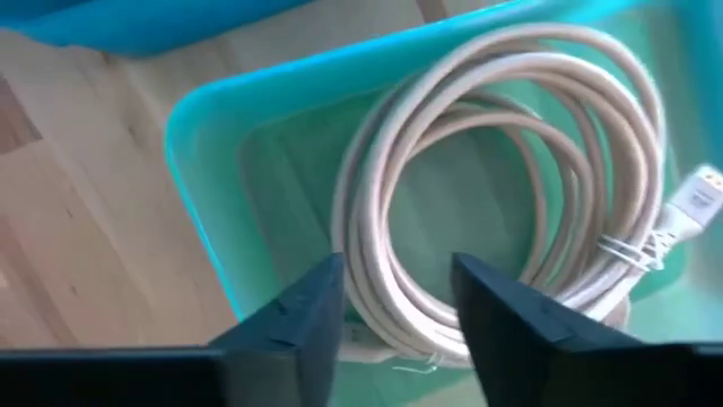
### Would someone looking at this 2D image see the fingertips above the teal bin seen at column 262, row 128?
No.

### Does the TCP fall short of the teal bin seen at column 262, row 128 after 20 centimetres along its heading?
No.

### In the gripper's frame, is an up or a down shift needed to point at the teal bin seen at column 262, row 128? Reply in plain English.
In the gripper's own frame, the vertical direction toward the teal bin seen at column 262, row 128 is up.

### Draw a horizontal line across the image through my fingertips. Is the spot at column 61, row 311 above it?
No.

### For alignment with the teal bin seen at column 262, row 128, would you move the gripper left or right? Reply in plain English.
With respect to the fingers, the teal bin seen at column 262, row 128 is located on the left.

